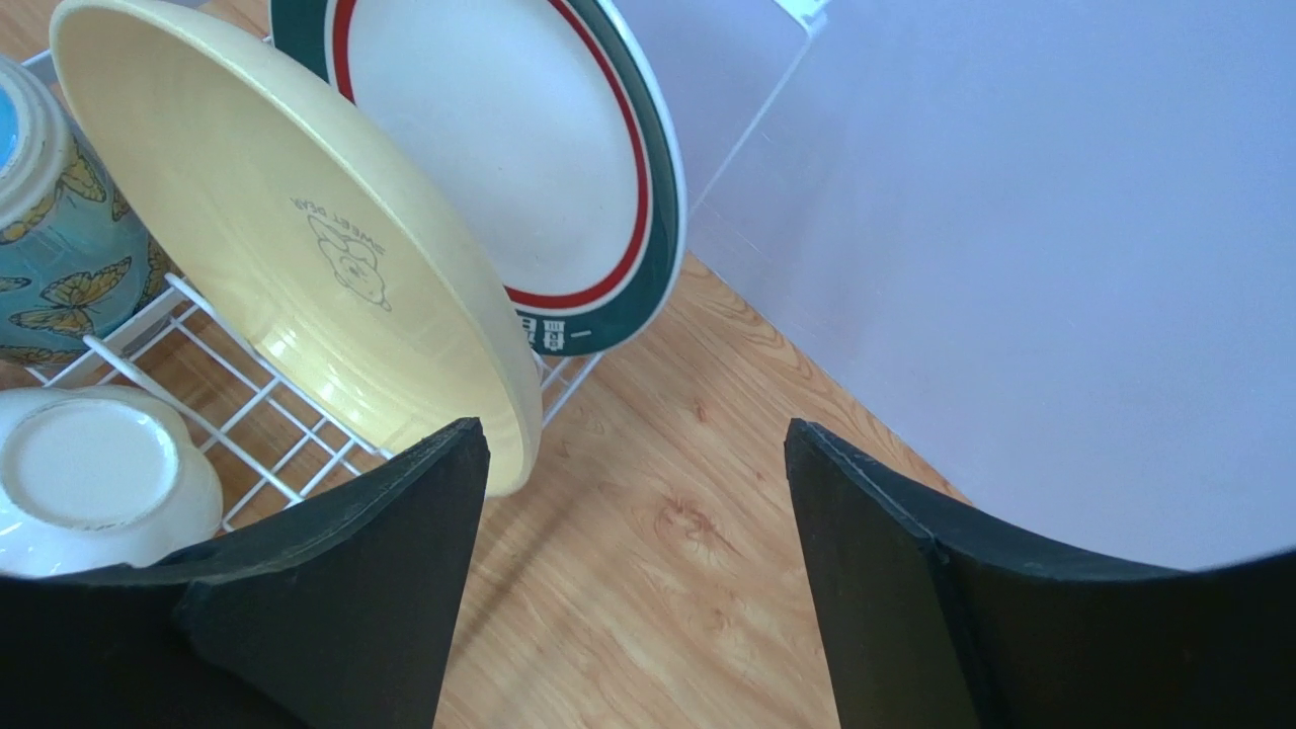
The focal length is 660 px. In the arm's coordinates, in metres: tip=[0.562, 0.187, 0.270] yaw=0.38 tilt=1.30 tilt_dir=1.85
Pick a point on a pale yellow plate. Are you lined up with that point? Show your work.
Pale yellow plate: pixel (312, 234)
Spot straight below the gripper: (501, 559)
Gap right in the picture ~ -0.096 m
Gap up in the picture ~ 0.097 m
Picture right, in the arm's axes = (cos(yaw), sin(yaw)) = (cos(0.38), sin(0.38)) = (0.929, 0.371)
Picture up, in the arm's axes = (-sin(yaw), cos(yaw)) = (-0.371, 0.929)
Move = gap right * picture right + gap up * picture up = -0.096 * (0.929, 0.371) + 0.097 * (-0.371, 0.929) = (-0.125, 0.054) m
New position = tip + move = (0.562, 0.187) + (-0.125, 0.054) = (0.437, 0.241) m
Distance to move = sqrt((-0.125)**2 + 0.054**2) = 0.136 m
Lined up (within 0.02 m)? 0.136 >= 0.02, so no
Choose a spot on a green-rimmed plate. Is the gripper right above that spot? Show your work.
Green-rimmed plate: pixel (506, 84)
Spot straight below the gripper: (501, 559)
Gap right in the picture ~ -0.033 m
Gap up in the picture ~ 0.161 m
Picture right, in the arm's axes = (cos(yaw), sin(yaw)) = (cos(0.38), sin(0.38)) = (0.929, 0.371)
Picture up, in the arm's axes = (-sin(yaw), cos(yaw)) = (-0.371, 0.929)
Move = gap right * picture right + gap up * picture up = -0.033 * (0.929, 0.371) + 0.161 * (-0.371, 0.929) = (-0.090, 0.137) m
New position = tip + move = (0.562, 0.187) + (-0.090, 0.137) = (0.472, 0.324) m
Distance to move = sqrt((-0.090)**2 + 0.137**2) = 0.164 m
Lined up (within 0.02 m)? 0.164 >= 0.02, so no
